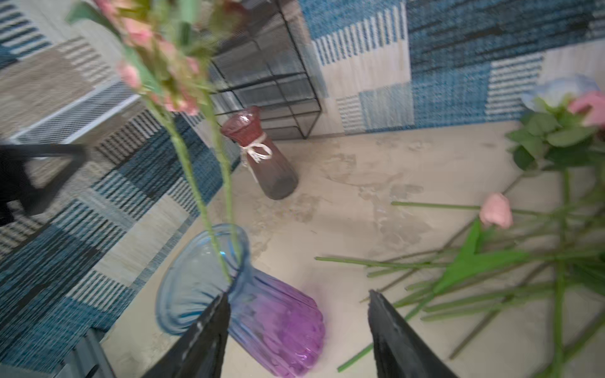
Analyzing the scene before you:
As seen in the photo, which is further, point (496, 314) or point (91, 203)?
point (91, 203)

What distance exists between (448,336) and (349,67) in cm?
53.7

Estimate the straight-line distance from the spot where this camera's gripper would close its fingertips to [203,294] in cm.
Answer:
16.6

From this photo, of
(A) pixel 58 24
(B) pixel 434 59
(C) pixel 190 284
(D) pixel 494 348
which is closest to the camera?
(C) pixel 190 284

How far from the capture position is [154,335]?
0.461m

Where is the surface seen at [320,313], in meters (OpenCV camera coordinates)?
(0.032, 0.178, 0.319)

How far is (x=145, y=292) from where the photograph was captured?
571mm

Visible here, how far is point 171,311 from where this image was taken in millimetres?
191

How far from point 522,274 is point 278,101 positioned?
0.654m

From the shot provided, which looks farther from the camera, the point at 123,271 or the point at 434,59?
the point at 123,271

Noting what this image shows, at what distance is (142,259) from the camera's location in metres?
0.653

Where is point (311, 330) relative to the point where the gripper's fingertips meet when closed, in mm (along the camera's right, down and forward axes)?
(18, 132, 192)

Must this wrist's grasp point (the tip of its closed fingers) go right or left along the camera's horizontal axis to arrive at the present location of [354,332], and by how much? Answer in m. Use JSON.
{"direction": "right", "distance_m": 0.081}

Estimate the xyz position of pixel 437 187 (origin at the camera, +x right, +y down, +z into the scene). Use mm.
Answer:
(263, 2, 403)

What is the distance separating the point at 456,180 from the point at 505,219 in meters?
0.126

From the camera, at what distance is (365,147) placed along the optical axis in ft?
1.867

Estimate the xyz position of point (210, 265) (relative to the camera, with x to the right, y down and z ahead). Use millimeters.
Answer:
(-94, 79, 227)

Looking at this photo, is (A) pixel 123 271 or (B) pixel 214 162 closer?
(A) pixel 123 271

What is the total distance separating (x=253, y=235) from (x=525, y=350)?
470 mm

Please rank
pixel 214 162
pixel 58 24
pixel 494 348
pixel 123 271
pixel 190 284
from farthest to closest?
1. pixel 214 162
2. pixel 123 271
3. pixel 58 24
4. pixel 494 348
5. pixel 190 284

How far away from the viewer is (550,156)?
343mm

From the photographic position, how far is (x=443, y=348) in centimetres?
25.7

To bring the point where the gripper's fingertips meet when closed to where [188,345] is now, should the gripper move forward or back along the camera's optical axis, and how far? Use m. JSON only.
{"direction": "back", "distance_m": 0.029}

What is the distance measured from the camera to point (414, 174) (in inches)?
17.50

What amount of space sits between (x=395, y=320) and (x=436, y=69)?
1.780 feet

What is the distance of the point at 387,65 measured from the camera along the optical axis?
0.498m

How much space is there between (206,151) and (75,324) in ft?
1.857
